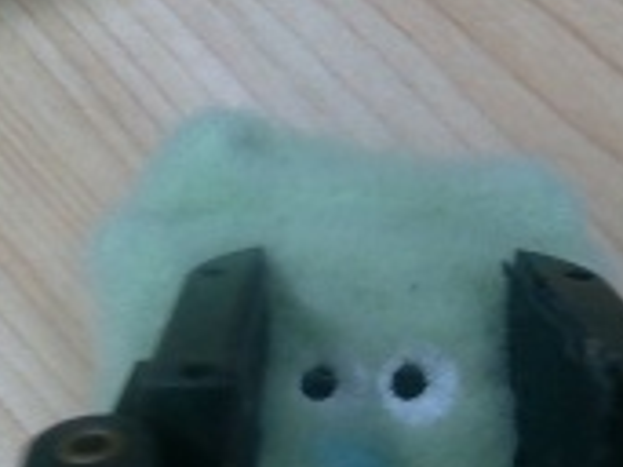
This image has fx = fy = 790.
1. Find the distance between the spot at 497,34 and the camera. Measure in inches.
5.7
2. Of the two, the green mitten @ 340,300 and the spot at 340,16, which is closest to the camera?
green mitten @ 340,300
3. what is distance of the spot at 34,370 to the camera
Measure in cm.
11.7
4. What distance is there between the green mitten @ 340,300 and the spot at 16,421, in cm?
5.5
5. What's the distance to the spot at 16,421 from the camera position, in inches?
4.5
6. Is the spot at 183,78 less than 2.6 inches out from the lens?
nope
